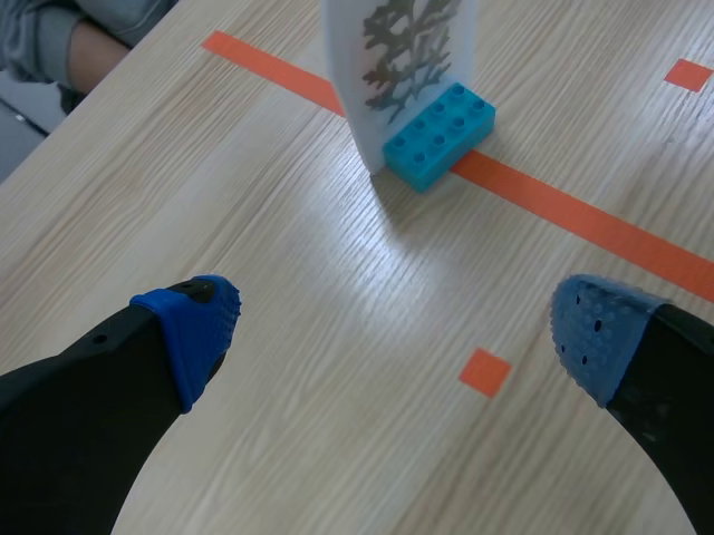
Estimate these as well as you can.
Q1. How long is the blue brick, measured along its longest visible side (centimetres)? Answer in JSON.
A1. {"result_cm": 6.5}

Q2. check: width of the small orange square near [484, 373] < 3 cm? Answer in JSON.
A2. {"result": true}

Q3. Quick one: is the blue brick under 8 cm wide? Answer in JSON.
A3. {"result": true}

